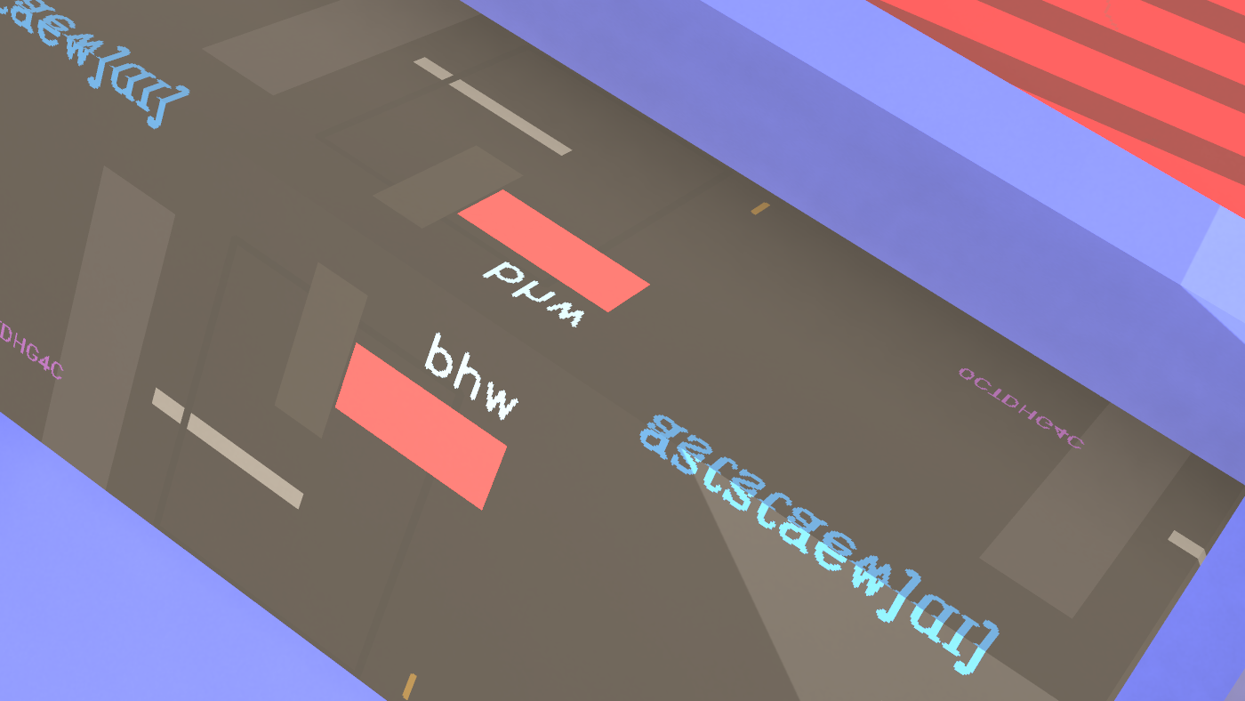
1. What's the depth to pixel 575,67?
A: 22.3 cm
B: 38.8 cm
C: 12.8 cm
B
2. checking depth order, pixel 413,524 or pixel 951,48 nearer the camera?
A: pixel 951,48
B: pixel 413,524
B
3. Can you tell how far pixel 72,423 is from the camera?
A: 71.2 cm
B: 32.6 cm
B
